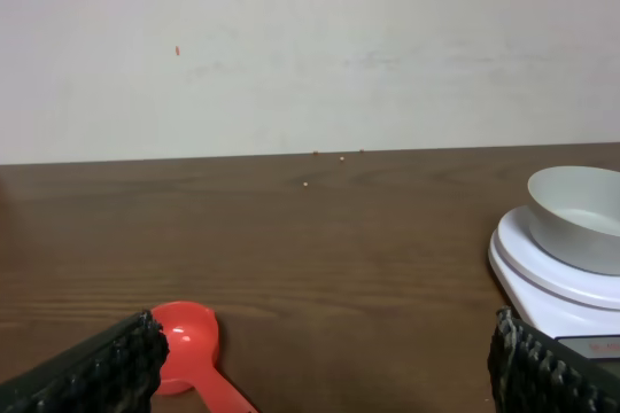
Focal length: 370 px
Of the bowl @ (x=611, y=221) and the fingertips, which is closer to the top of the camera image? The bowl @ (x=611, y=221).
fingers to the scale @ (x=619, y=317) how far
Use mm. 287
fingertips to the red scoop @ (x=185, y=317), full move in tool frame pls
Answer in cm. left by 11.1, then down by 12.9, then forward by 14.8
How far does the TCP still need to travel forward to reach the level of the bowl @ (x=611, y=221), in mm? 235
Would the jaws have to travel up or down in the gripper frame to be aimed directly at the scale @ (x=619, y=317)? down
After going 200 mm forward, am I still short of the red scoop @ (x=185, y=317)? No.
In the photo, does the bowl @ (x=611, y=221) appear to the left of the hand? No.
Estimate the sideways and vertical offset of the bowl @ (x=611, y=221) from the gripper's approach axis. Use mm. right by 264, then down by 93
